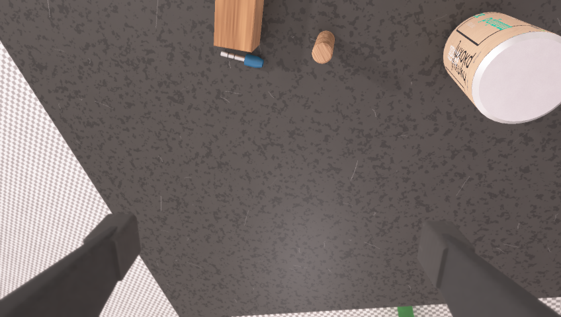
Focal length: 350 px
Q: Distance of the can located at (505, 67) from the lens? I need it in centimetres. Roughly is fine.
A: I'd say 27 centimetres.
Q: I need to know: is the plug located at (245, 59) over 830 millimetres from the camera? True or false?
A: false
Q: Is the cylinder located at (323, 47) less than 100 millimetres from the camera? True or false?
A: false
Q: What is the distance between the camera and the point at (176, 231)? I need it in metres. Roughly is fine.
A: 0.58 metres or so.
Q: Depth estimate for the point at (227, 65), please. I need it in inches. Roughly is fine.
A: Roughly 17 inches.
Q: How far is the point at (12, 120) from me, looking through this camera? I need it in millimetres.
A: Maybe 1462 millimetres.
